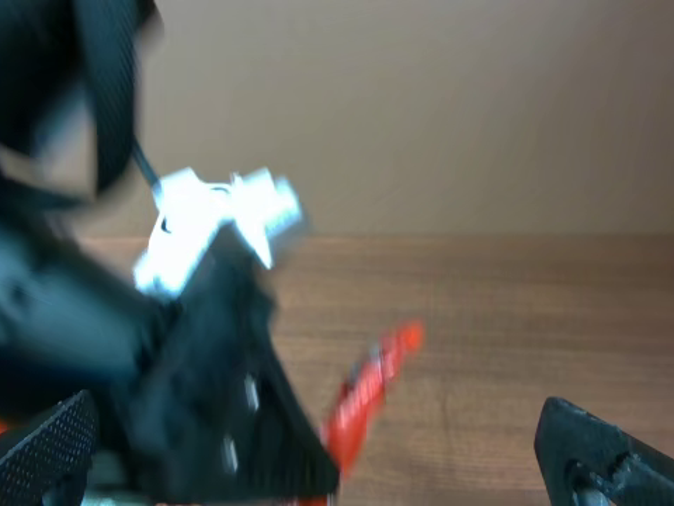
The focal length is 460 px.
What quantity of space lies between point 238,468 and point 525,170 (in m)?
0.549

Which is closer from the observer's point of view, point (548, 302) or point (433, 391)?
point (433, 391)

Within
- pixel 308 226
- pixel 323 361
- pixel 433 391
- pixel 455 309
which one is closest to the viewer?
pixel 433 391

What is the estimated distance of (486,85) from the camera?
539 millimetres

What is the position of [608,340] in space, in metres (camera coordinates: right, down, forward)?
(0.242, 0.078, 0.414)

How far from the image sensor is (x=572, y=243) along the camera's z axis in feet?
1.945

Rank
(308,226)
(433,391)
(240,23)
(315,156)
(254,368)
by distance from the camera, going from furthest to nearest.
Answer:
(308,226) → (315,156) → (240,23) → (433,391) → (254,368)

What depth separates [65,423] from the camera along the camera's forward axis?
8.1 centimetres

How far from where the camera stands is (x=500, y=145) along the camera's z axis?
57.0 centimetres

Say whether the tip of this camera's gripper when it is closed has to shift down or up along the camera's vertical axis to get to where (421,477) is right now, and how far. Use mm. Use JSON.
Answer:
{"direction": "down", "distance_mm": 108}

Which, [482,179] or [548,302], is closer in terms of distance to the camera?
[548,302]

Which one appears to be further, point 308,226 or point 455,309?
point 308,226

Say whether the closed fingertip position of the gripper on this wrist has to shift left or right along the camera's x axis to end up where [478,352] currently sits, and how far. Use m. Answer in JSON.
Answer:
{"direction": "right", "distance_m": 0.127}

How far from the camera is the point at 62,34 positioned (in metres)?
0.107

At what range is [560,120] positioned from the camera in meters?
0.554

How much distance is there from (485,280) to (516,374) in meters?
0.156

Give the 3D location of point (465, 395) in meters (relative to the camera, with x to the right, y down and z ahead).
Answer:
(0.099, 0.110, 0.356)

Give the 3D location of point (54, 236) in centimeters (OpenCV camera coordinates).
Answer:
(-7.8, -0.4, 12.2)

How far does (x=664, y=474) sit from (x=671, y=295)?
511mm

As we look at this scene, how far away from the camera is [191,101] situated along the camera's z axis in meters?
0.561

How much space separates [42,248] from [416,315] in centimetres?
37.7

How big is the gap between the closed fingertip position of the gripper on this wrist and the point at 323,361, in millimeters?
305

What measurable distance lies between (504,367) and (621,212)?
351 mm

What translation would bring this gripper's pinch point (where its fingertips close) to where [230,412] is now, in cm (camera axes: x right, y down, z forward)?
(-2.7, 1.3, 4.0)

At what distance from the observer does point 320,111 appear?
56.0cm

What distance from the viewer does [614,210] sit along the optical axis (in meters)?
0.603

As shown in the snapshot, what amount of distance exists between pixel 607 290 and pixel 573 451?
0.472 meters
